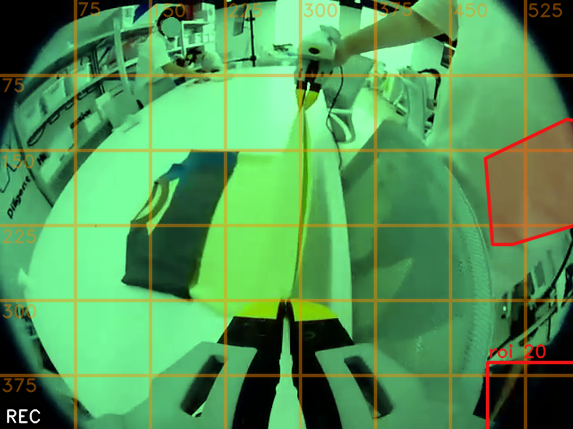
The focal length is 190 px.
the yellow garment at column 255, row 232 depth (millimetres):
311
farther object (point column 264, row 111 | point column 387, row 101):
point column 387, row 101
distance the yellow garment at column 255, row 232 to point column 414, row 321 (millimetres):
269
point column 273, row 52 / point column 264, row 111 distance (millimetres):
3137
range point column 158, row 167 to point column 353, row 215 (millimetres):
504
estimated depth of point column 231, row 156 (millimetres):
423
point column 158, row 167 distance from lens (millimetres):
422
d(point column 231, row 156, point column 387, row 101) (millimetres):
4792
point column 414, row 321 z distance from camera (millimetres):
156
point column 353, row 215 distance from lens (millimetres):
349
